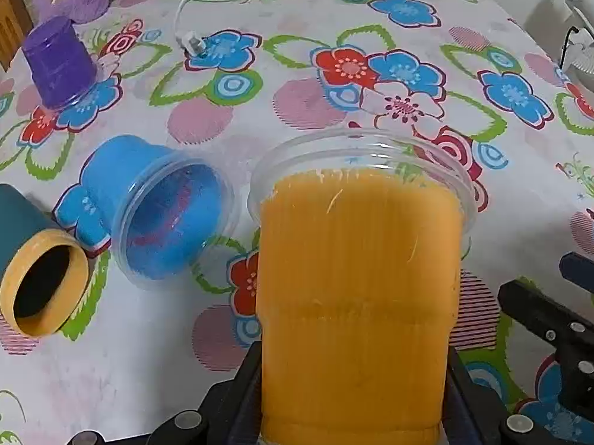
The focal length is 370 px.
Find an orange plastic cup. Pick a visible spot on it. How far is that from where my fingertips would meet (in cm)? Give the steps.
Where the fingertips would meet: at (348, 350), depth ~ 13.1 cm
Orange plastic cup: at (367, 218), depth ~ 8.9 cm
Ahead = object depth - fingertip depth = 8.9 - 13.1 = -4.2 cm
Right of the fingertips ~ 0.5 cm
Down from the fingertips ~ -4.4 cm
Total distance = sqrt(ahead**2 + right**2 + down**2) = sqrt((-4.2)**2 + 0.5**2 + (-4.4)**2) = 6.1 cm
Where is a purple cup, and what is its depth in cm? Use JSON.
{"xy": [70, 83], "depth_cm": 23.3}
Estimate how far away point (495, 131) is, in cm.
27.8
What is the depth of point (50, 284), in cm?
17.8
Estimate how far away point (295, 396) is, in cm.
8.7
